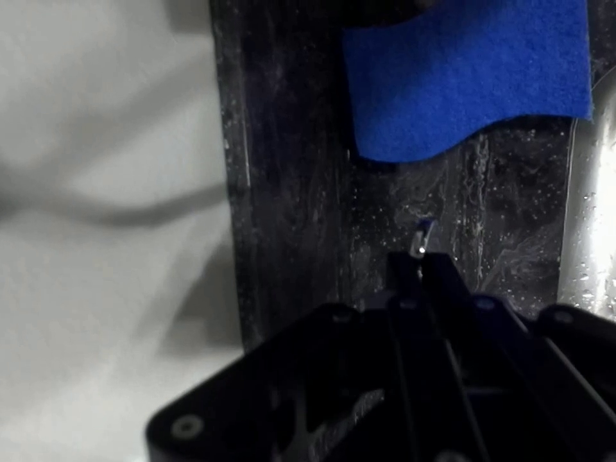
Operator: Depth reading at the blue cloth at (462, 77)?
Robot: 221 mm
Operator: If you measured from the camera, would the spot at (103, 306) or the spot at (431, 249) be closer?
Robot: the spot at (103, 306)
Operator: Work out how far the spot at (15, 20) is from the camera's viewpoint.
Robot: 123 mm
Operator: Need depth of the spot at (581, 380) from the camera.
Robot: 88 mm
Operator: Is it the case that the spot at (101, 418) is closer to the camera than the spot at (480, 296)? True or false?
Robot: false
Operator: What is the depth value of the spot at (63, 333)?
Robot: 145 mm
